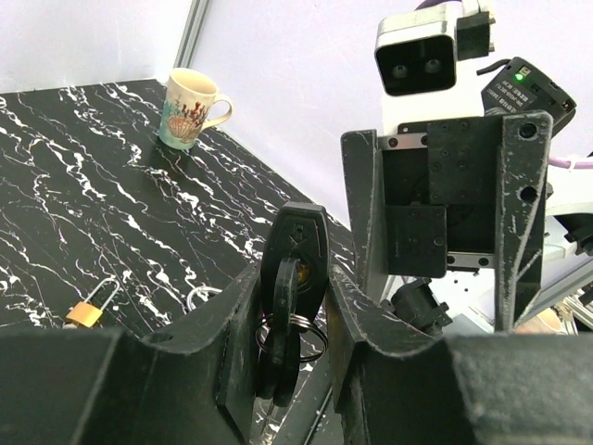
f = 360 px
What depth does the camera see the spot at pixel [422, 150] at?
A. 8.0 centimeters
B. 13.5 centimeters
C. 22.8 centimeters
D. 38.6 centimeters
C.
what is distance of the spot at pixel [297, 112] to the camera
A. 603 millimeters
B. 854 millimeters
B.
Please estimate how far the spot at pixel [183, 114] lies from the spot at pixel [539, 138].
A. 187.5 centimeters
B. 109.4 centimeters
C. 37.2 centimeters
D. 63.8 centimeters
D.
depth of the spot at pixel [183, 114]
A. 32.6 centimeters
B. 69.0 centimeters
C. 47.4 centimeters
B.
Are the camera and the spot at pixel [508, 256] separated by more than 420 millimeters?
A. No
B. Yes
A.
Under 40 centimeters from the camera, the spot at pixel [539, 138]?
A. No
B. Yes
B.
